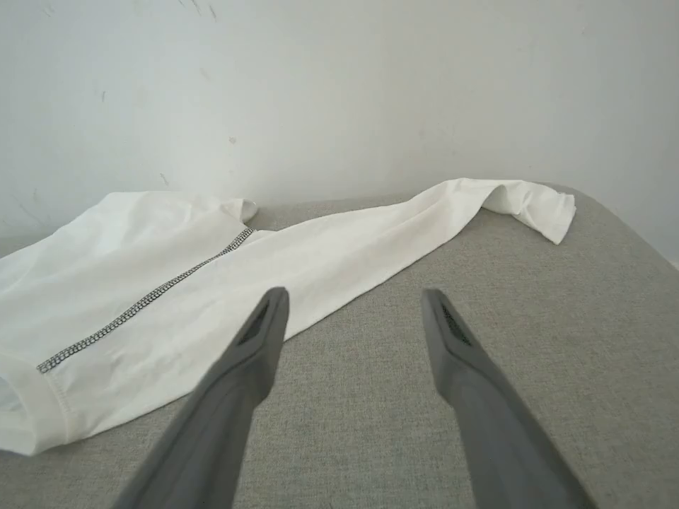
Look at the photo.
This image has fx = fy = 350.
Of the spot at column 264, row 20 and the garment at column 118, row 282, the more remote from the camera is the spot at column 264, row 20.
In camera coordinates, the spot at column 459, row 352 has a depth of 8.2 centimetres.
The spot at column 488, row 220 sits 34.1 centimetres from the camera.
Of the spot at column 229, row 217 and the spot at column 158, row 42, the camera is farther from the spot at column 158, row 42.
